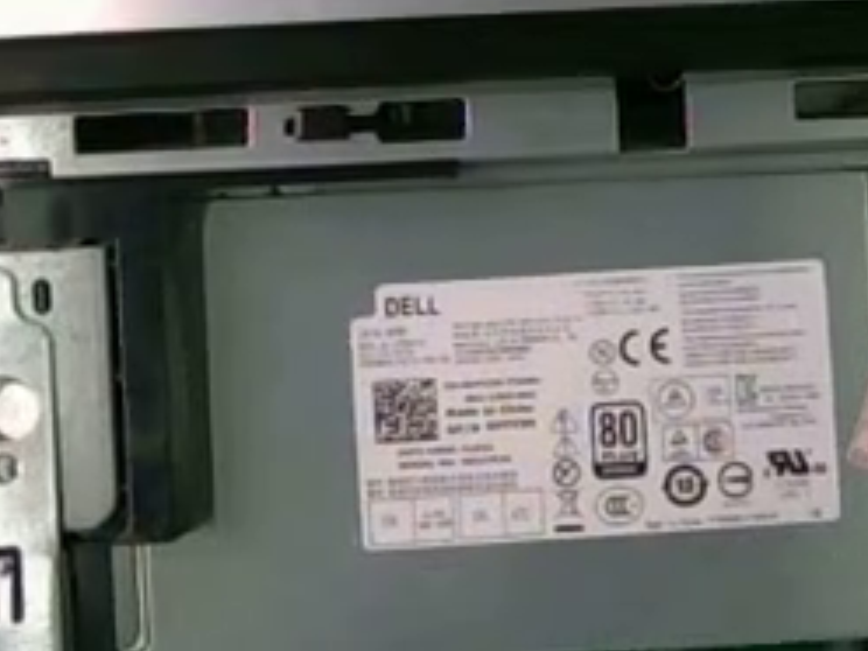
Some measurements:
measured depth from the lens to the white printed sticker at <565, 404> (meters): 0.222
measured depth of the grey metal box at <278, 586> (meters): 0.220
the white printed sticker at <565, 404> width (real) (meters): 0.041
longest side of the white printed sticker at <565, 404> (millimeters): 76
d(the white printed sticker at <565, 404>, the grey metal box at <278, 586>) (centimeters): 5.4
